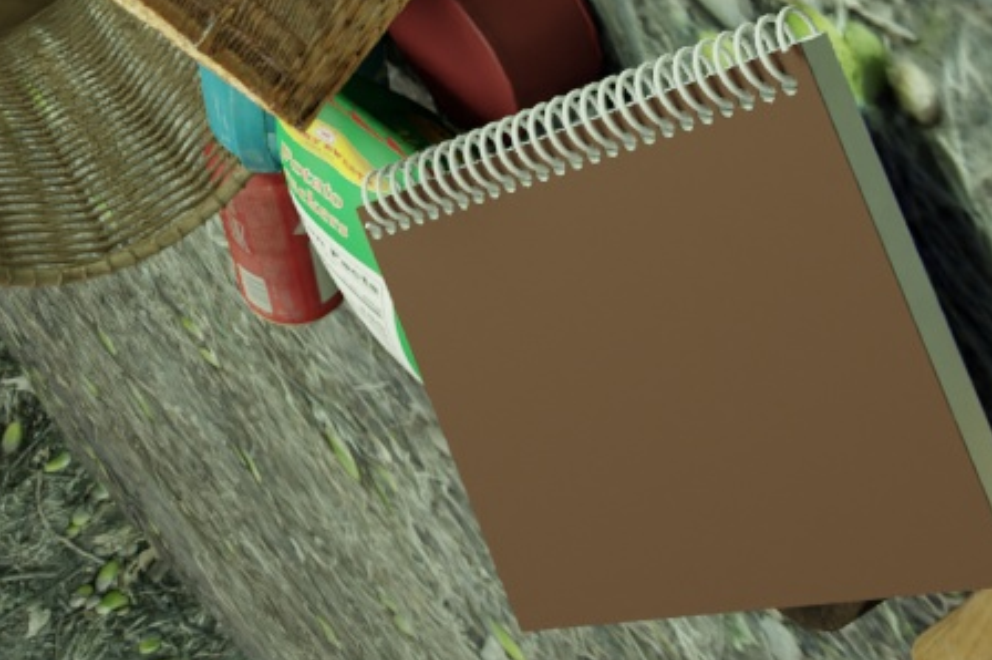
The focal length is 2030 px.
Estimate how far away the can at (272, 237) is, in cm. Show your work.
Opposite edges: (250, 174), (317, 321)
Actual size ≈ 8.9 cm
Size in the image = √((317 − 250)² + (321 − 174)²) = 162 px
Distance = focal length × actual size ÷ size in the image = 2030 × 8.9 ÷ 162 = 111.5 cm
